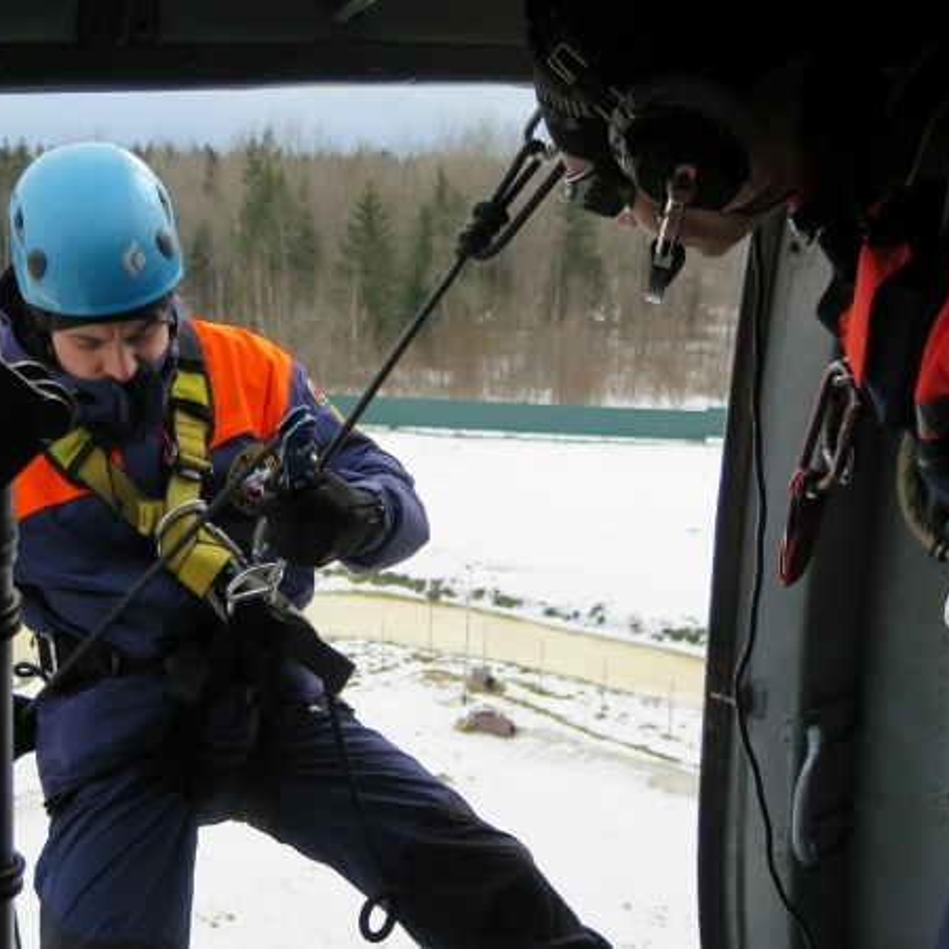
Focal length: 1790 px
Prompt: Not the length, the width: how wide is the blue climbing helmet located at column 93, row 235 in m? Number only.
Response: 0.22

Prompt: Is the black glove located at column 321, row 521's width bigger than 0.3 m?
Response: No

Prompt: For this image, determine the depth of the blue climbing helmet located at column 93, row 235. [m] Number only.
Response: 2.21

